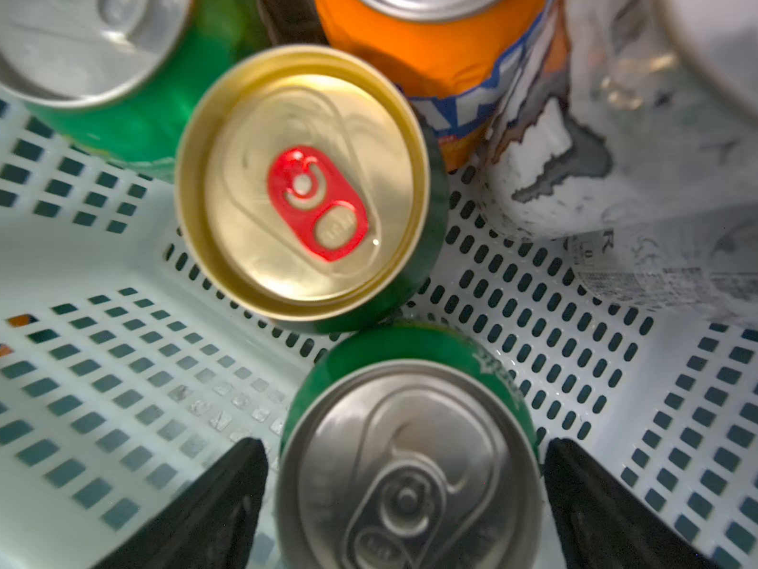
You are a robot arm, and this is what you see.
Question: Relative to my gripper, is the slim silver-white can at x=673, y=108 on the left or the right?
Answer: Hmm, right.

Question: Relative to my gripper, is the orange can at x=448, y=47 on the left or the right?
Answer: Hmm, right.

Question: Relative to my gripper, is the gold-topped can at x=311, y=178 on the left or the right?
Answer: Hmm, left.

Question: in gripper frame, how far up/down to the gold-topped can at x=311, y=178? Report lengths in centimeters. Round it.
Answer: Move the gripper 7 cm up.

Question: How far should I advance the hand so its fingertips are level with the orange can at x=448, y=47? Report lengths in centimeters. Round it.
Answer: The orange can at x=448, y=47 is 3 cm ahead.

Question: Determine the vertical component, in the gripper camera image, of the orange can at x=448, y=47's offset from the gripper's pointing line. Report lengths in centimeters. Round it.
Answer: Roughly 10 cm up.

